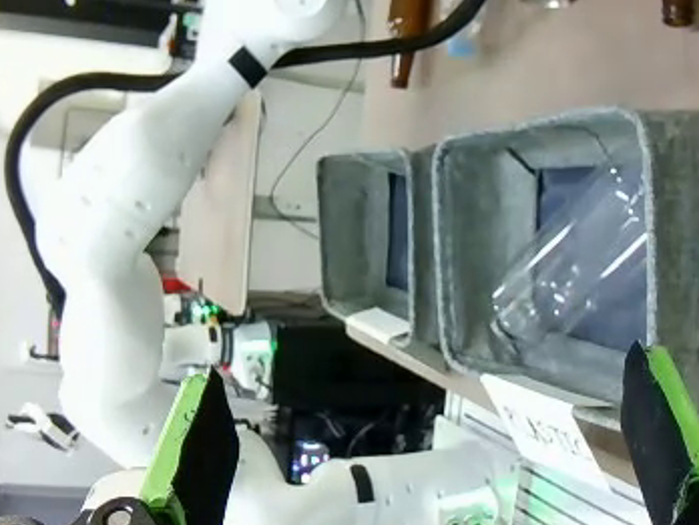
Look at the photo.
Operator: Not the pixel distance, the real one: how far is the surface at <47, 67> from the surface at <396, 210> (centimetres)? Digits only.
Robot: 505.9
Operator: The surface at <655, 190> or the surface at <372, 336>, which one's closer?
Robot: surface at <655, 190>
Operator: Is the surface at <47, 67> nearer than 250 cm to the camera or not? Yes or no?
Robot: no
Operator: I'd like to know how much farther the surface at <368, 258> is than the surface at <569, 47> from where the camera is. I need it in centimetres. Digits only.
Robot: 36.0
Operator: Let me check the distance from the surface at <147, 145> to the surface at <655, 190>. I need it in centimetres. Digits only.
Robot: 39.0
